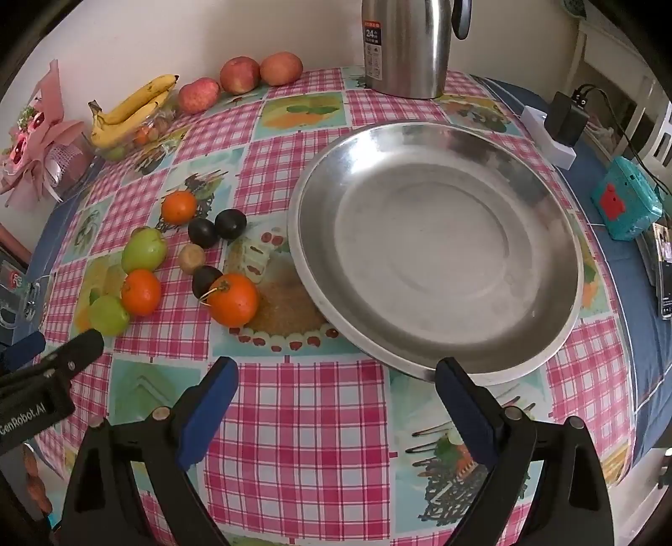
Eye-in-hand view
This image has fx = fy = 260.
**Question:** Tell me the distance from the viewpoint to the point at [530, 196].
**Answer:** 17.6 cm

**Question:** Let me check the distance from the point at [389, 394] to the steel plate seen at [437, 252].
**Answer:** 10.8 cm

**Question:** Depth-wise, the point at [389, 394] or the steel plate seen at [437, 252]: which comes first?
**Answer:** the point at [389, 394]

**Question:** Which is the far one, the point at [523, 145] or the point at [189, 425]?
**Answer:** the point at [523, 145]

